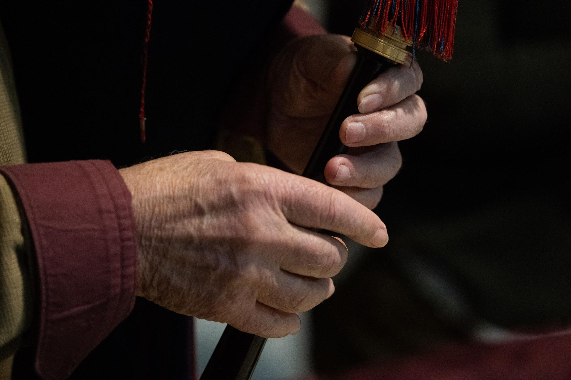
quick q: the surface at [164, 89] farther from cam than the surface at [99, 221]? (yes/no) yes
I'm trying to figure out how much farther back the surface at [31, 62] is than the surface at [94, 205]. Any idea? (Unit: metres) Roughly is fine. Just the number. 0.12
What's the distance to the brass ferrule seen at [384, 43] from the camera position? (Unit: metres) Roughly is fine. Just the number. 0.42
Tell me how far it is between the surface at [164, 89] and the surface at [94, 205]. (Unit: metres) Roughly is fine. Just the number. 0.19
